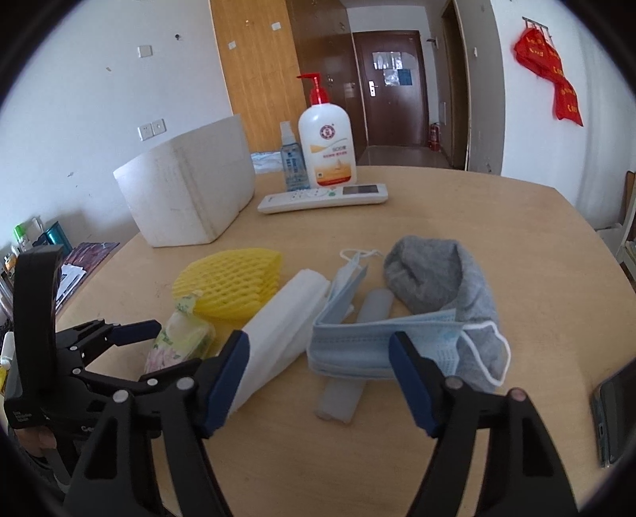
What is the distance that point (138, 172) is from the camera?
25.5cm

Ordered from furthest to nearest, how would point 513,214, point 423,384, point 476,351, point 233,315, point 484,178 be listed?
point 484,178 > point 513,214 > point 233,315 > point 476,351 > point 423,384

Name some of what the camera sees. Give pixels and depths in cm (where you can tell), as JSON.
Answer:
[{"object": "grey sock", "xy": [437, 274], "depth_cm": 15.1}, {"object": "folded white cloth", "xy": [286, 330], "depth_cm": 15.3}, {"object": "phone", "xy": [616, 418]}, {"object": "translucent tube", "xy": [342, 401], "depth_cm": 13.1}, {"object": "yellow foam net", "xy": [231, 282]}]

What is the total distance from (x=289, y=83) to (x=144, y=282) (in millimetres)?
1585

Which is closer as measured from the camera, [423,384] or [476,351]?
[423,384]

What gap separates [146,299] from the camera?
0.251 m

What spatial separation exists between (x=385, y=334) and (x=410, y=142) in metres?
4.137

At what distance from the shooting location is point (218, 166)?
0.311 meters

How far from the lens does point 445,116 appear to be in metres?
2.391

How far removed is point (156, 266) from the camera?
308 mm

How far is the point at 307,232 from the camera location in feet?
0.981

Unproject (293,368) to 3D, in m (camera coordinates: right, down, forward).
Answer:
(-0.018, 0.069, 0.161)

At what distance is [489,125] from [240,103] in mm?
1788

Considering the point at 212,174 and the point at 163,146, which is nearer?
the point at 163,146

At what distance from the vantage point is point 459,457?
39 mm

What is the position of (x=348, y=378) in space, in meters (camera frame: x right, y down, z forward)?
(0.018, 0.063, 0.133)

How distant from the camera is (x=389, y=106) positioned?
3063 millimetres

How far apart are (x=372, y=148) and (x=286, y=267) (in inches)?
152.14
